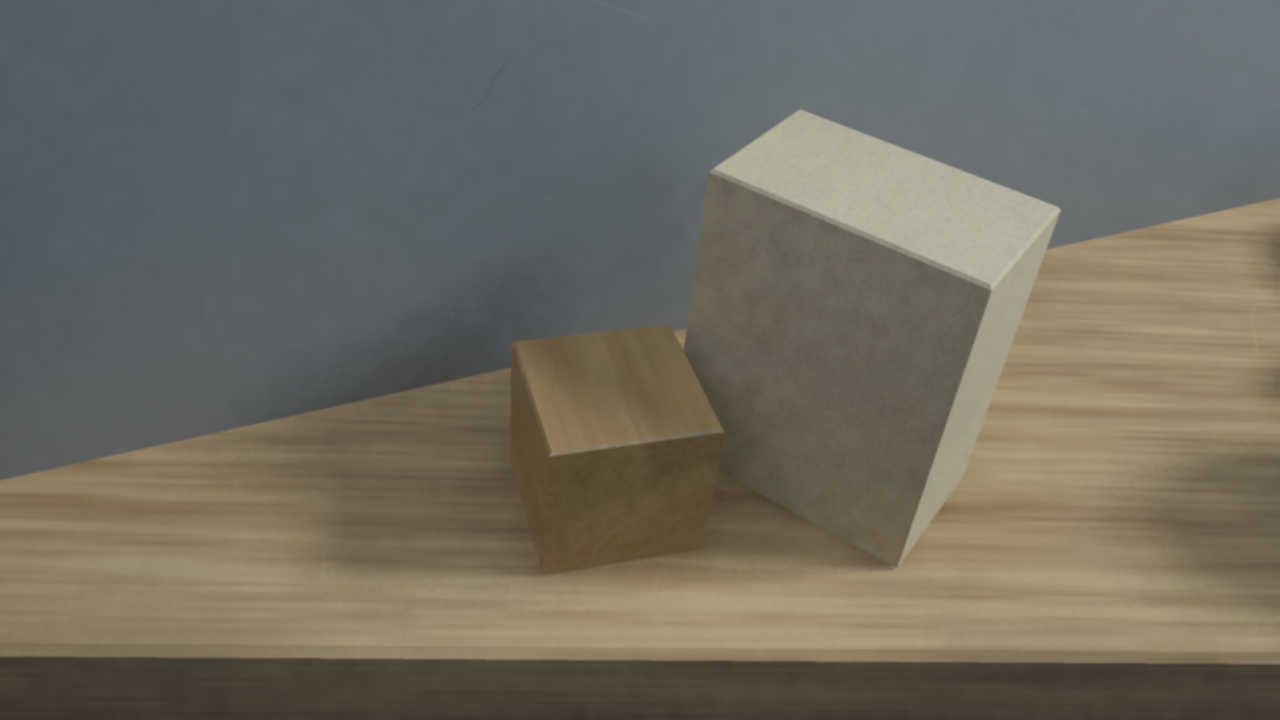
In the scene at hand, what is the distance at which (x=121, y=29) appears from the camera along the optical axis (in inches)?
9.22

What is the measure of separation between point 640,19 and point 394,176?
0.07 meters

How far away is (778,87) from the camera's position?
0.32 metres

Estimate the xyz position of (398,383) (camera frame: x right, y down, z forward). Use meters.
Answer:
(-0.067, 0.007, 0.322)

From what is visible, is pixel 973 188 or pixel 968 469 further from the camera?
pixel 968 469

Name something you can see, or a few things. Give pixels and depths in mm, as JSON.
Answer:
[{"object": "cube", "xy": [611, 447], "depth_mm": 256}]

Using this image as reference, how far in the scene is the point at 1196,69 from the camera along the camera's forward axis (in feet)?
1.27

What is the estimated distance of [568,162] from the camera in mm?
301

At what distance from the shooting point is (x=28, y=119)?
0.778 feet

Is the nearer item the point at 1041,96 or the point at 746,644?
the point at 746,644

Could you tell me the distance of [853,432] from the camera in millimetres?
275

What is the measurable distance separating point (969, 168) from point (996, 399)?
0.08 metres

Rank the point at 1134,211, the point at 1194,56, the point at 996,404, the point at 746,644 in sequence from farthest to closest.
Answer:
1. the point at 1134,211
2. the point at 1194,56
3. the point at 996,404
4. the point at 746,644

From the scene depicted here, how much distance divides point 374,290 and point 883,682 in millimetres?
160

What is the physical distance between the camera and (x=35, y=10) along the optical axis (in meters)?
0.23

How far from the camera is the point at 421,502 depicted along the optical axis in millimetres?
293

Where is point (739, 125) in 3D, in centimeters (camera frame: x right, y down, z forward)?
(2.7, -6.5, 31.8)

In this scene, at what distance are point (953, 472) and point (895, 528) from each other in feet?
0.09
